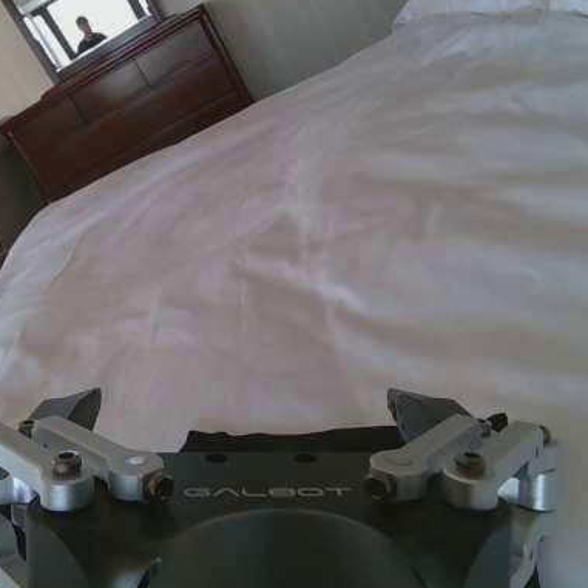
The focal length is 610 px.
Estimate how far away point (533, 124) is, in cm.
56.8
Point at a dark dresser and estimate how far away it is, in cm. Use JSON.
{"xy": [170, 81], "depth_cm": 286.1}
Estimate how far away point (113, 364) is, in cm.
58.4
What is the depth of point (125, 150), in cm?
299.8
